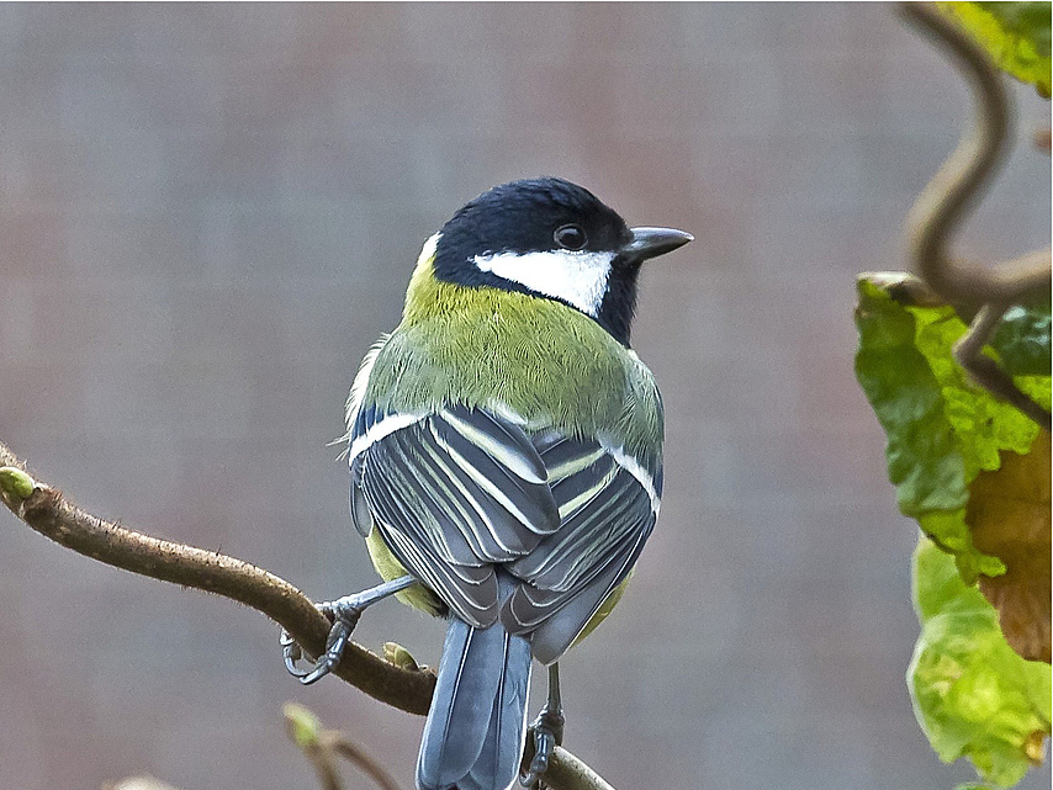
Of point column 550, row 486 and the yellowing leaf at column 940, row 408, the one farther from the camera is point column 550, row 486.
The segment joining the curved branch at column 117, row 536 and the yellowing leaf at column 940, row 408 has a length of 16.0 cm.
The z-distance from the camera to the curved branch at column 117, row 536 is 43.1 cm.
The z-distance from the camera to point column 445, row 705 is 55.0 cm.
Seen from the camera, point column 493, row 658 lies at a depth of 58.5 cm.
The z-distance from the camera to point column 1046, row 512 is 42.5 cm.
